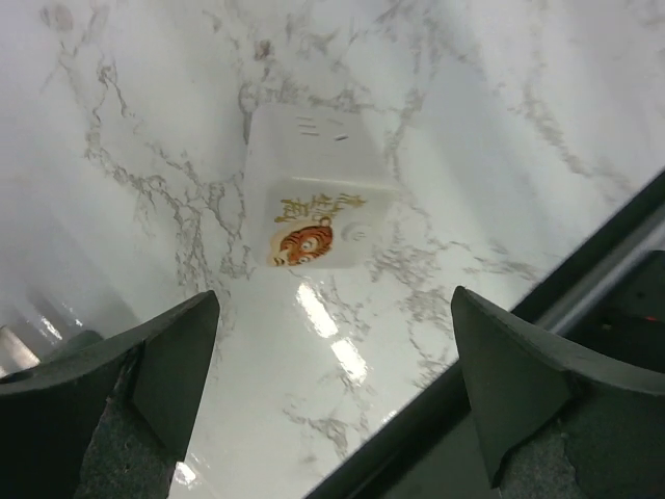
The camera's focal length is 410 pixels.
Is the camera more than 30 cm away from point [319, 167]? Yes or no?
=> no
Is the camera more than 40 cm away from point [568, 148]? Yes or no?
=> no
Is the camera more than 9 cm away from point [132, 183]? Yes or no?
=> yes
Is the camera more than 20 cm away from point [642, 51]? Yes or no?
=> yes
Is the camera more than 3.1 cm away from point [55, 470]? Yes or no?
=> yes
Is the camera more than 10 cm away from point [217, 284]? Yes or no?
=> yes
